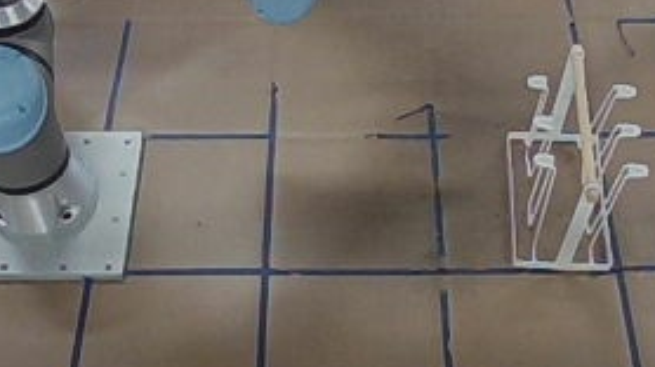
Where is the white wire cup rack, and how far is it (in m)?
(561, 194), 1.229 m
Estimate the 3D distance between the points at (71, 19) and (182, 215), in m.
0.447
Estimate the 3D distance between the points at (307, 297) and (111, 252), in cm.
27.5
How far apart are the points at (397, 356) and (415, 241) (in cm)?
18.0
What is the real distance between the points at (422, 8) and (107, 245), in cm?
66.1
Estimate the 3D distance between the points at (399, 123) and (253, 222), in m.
0.278
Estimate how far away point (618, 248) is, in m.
1.191
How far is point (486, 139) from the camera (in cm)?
129.2
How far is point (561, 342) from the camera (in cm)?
112.4
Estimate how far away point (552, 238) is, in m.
1.195
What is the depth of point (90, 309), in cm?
115.1
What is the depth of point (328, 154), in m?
1.279
